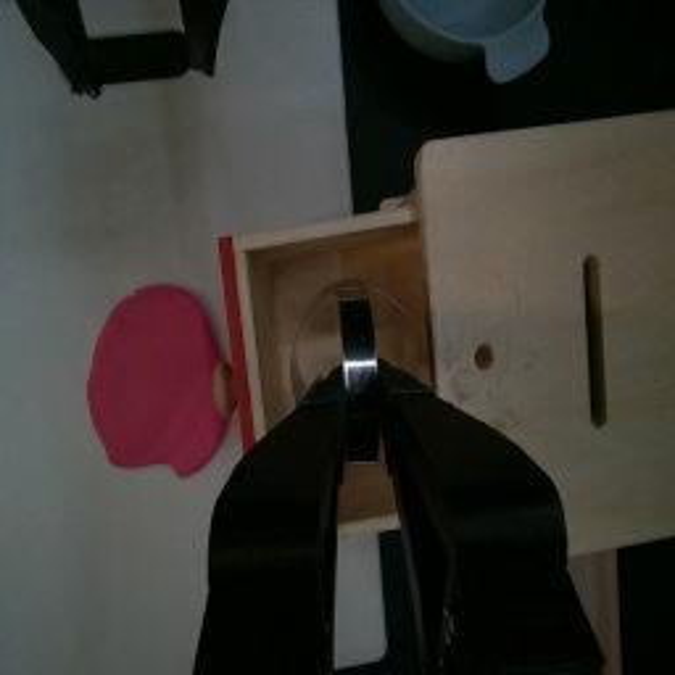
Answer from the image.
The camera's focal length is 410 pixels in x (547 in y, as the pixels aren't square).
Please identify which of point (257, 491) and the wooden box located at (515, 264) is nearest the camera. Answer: Point (257, 491) is the nearer one.
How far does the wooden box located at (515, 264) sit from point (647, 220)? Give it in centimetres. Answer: I'd say 6.1 centimetres.
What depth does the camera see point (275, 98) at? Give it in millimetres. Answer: Close to 255 millimetres.
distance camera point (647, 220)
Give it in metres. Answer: Approximately 0.177 metres.
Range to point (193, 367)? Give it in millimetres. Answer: It's roughly 260 millimetres from the lens.
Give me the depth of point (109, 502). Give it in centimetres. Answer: I'd say 26.5 centimetres.
